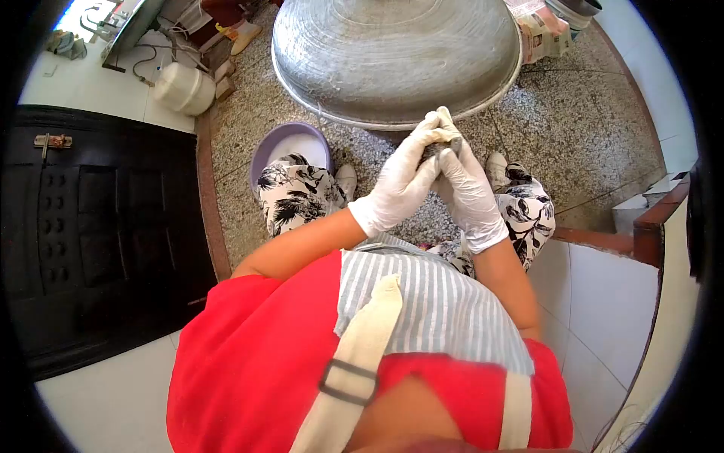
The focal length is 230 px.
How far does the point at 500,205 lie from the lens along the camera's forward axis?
14.44 inches

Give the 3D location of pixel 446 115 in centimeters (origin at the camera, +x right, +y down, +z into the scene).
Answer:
(12.1, -14.1, 25.9)

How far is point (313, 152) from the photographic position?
852mm

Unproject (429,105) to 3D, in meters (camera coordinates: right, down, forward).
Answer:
(0.116, -0.181, 0.304)

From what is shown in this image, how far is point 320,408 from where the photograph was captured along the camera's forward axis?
0.11 m

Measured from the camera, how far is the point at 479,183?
23.9 cm

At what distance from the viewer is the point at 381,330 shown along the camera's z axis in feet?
0.50

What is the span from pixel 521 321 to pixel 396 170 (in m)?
0.27

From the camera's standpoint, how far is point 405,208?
26.5cm

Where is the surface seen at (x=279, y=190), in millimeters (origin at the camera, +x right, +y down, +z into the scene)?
(-144, -69, 442)

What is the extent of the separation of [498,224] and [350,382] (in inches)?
9.54

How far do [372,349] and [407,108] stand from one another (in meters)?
0.32

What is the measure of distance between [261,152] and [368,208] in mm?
731

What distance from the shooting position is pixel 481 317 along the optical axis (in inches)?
7.34

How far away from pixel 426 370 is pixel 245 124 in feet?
4.09

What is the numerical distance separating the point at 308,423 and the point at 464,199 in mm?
261

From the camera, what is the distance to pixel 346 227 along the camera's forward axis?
28.2 centimetres

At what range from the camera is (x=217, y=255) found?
111.3 cm
